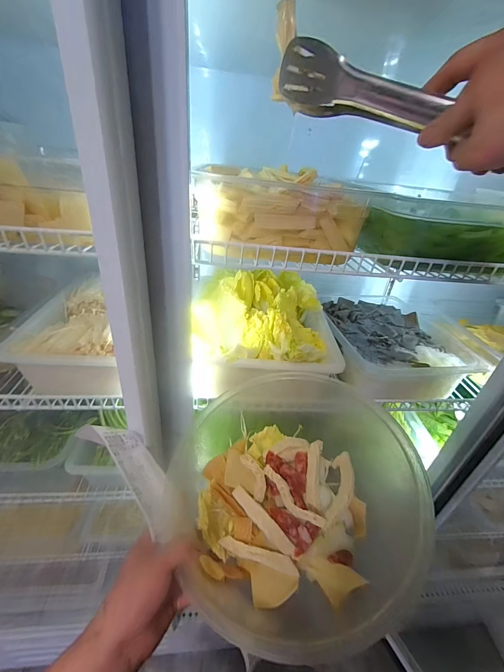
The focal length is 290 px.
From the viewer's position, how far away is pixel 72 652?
240 mm

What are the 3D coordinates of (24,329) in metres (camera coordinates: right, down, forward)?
(-0.386, -0.011, 0.497)

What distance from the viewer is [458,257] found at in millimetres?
429

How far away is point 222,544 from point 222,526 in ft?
0.07

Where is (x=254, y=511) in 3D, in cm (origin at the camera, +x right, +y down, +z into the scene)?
(0.3, 21.8, 36.5)

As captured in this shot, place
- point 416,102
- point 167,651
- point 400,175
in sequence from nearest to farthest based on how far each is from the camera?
point 416,102 < point 400,175 < point 167,651

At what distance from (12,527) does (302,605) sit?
826mm

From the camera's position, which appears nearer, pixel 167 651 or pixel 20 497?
pixel 20 497

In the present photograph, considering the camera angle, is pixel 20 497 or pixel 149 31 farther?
pixel 20 497

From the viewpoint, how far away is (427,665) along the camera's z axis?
114.7 cm

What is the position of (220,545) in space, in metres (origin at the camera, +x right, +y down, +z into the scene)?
(-0.038, 0.251, 0.351)

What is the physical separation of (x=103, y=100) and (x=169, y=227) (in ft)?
0.40

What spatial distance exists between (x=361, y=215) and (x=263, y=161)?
0.48 metres

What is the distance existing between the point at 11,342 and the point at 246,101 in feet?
2.21

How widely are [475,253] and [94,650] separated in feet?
2.02

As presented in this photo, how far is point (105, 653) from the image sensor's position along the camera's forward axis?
237 millimetres

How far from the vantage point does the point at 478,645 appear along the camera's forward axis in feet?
3.37

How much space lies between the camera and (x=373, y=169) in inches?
29.41

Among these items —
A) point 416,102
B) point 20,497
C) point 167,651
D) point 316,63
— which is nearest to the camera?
point 416,102

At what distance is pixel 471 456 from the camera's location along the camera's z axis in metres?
0.57

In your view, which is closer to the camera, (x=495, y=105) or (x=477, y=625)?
(x=495, y=105)

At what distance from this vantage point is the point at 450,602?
3.697 ft

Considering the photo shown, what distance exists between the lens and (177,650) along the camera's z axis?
3.564 feet
